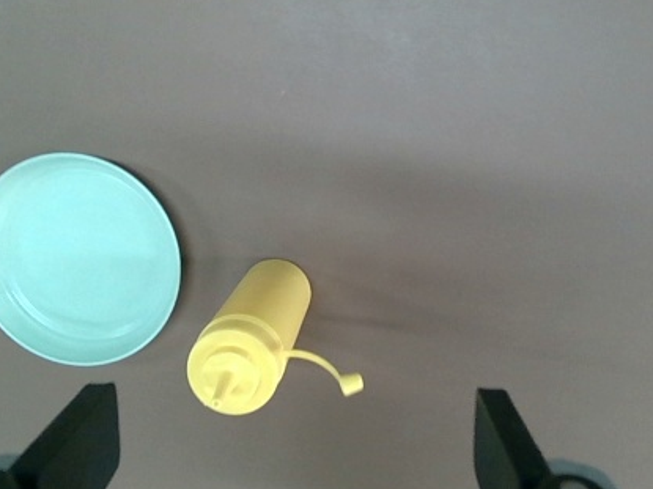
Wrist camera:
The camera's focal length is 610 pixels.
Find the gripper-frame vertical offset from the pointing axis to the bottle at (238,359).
Down by 81 millimeters

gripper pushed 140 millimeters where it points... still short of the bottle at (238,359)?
Yes

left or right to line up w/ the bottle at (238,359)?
Left

